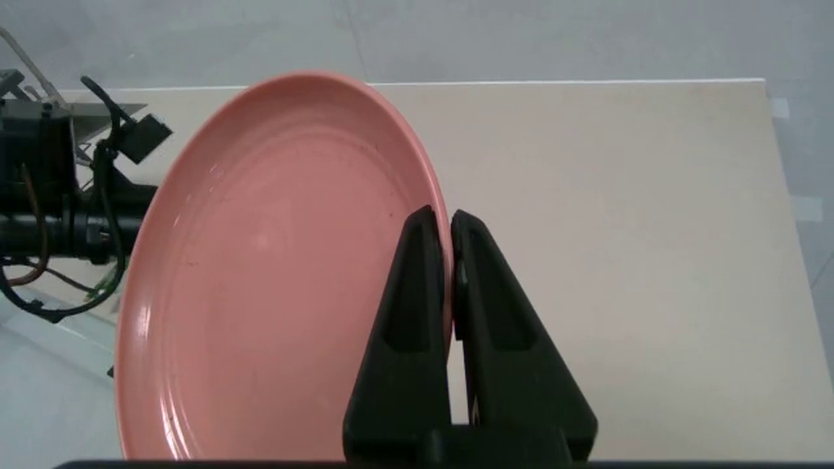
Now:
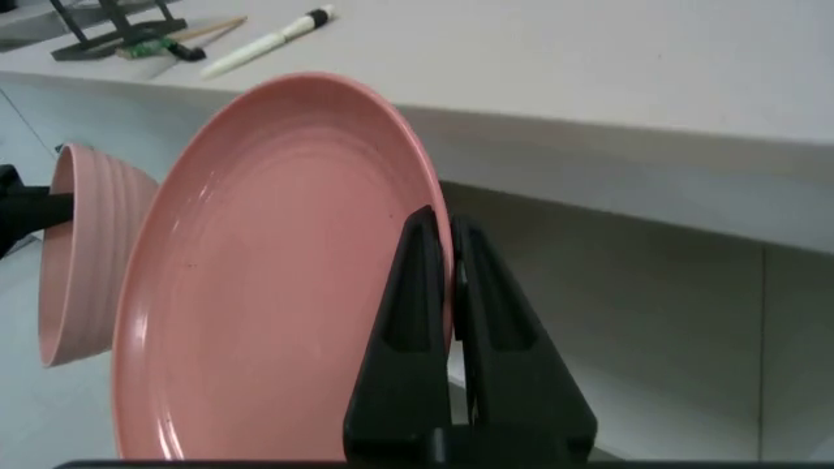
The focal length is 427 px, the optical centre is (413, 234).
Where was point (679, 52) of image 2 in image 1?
hidden
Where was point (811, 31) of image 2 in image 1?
[612, 338]
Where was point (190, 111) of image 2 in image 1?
hidden
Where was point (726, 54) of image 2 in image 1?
hidden
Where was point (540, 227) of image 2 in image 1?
hidden
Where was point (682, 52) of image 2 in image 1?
hidden
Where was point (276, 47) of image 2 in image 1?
hidden
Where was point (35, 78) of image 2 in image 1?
out of view
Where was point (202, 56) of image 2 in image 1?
hidden
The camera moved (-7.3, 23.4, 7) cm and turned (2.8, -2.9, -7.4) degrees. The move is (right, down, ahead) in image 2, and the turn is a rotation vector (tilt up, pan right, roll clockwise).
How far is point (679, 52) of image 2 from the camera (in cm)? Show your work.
In image 1: hidden, so can't triangulate
Estimated depth ~ 24.9 cm
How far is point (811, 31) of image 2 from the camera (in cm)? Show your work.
In image 1: (612, 338)
Lens distortion: small
Corrected for the turn = (612, 338) rotated by (-2.8, 2.9, 7.4) degrees = (625, 391)
Parallax in y = 391 - 31 = 360 px
Pixels from centre = 391 - 234 = 157 px
Depth = (focal length * move down - pixels from centre * move ahead) / parallax = (427 * 23.4 - 157 * 7) / 360 = (9991.8 - 1099) / 360 = 8892.8 / 360 = 24.7 cm
